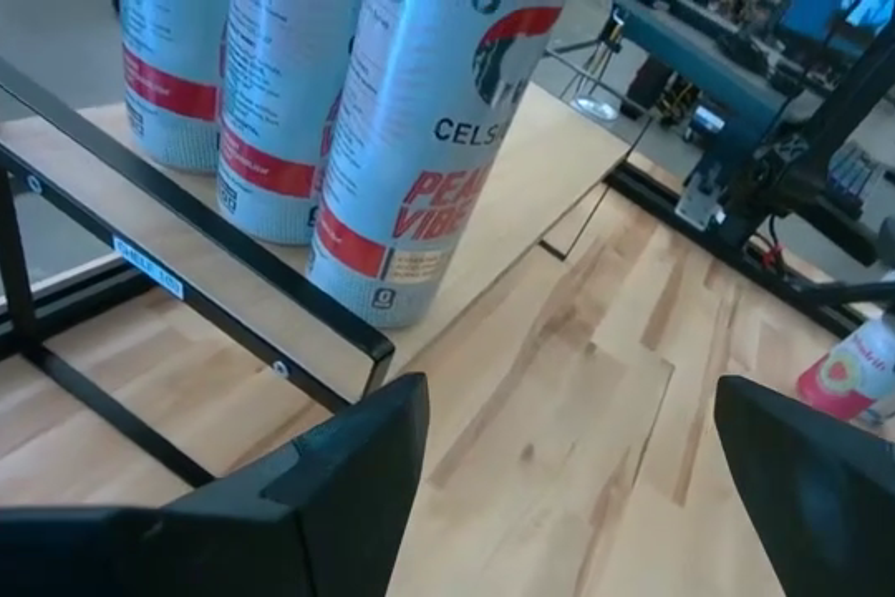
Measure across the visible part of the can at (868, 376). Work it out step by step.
Actual span: about 7.3 cm
Opposite edges: (841, 343), (886, 398)
Apparent span = sqrt((886 - 841)^2 + (398 - 343)^2) = 71 px
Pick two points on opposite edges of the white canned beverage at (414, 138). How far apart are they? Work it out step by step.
Actual span: about 5.3 cm
Opposite edges: (341, 106), (488, 172)
Apparent span = sqrt((488 - 341)^2 + (172 - 106)^2) = 161 px
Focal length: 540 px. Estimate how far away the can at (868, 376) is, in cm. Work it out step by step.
Distance from the camera = focal length * actual span / apparent span = 540 * 7.3 / 71 = 55.5 cm
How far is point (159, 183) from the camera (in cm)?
19.1
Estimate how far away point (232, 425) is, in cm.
32.6
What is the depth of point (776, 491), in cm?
8.5
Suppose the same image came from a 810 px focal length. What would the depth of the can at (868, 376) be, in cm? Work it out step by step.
Distance from the camera = focal length * actual span / apparent span = 810 * 7.3 / 71 = 83.3 cm
